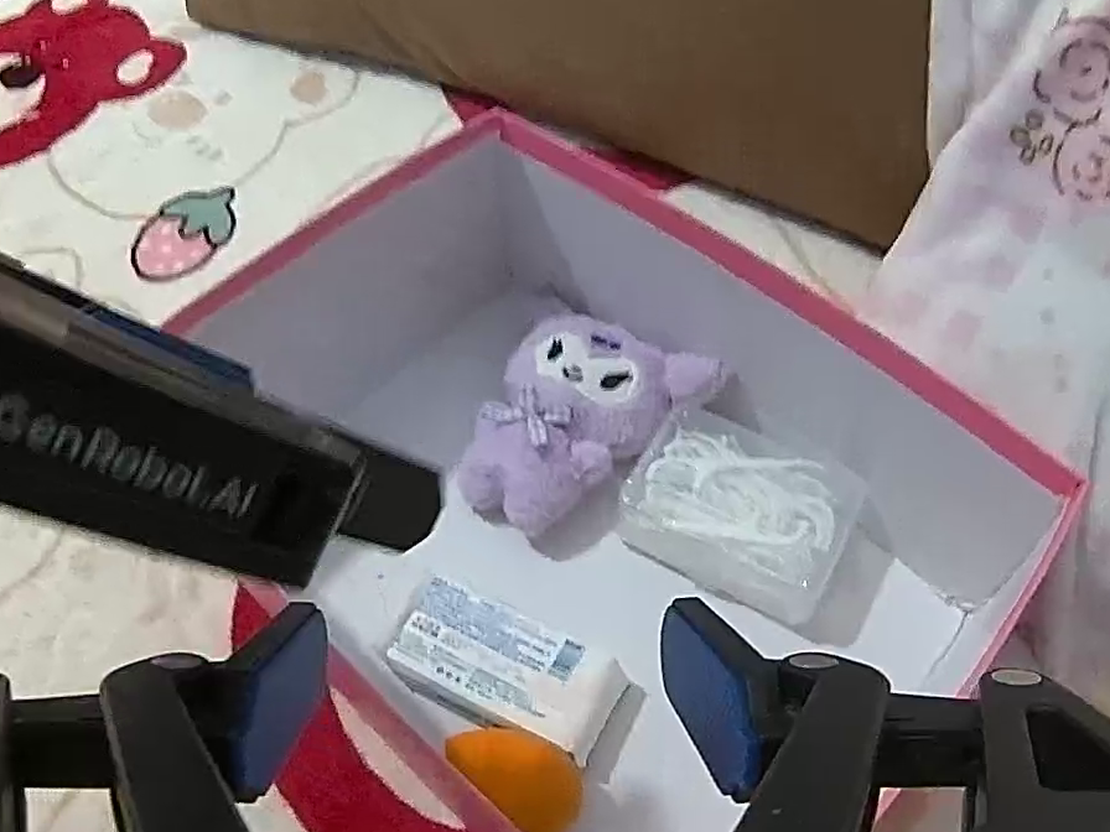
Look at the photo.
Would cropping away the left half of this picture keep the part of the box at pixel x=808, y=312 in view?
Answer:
yes
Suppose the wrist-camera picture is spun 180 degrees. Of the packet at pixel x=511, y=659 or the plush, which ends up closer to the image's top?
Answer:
the packet
